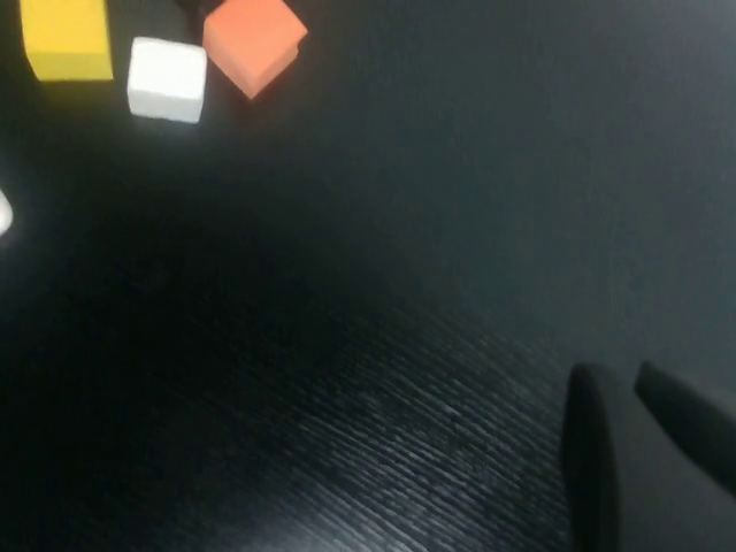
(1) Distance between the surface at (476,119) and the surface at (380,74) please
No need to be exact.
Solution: 3 inches
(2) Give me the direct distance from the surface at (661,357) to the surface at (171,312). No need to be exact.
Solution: 13 inches
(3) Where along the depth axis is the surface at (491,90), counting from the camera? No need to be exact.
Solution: 20 inches
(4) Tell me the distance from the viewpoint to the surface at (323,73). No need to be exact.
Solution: 18 inches
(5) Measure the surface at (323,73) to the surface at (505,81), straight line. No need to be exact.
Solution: 5 inches
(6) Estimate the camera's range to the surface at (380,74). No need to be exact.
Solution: 19 inches
